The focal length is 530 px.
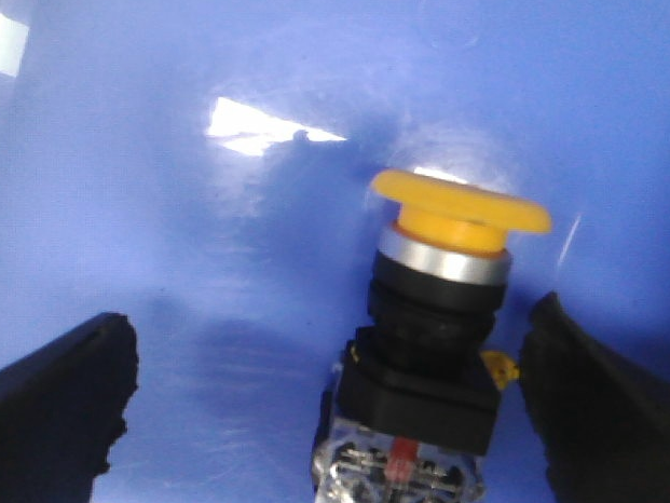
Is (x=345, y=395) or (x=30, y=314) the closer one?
(x=345, y=395)

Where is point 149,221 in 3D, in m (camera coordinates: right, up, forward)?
(-0.048, 0.008, 0.138)

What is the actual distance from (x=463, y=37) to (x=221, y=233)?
0.256 ft

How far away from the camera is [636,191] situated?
0.430 ft

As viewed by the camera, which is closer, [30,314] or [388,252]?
[388,252]

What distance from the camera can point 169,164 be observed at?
0.445 ft

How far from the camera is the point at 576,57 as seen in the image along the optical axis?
0.419 ft

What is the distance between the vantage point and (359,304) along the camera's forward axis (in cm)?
13.8

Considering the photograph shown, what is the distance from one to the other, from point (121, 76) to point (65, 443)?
9.1 centimetres

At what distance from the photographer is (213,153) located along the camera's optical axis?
135 mm

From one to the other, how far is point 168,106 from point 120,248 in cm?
3.9

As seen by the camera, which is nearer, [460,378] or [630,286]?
[460,378]

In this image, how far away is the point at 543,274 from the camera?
13.6cm

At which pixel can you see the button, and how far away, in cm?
[438, 329], 11.1 cm

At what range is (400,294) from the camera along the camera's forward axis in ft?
0.369

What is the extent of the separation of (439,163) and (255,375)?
0.073 m

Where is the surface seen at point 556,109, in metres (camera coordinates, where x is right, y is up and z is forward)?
(0.054, 0.035, 0.130)

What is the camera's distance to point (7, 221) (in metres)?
0.139
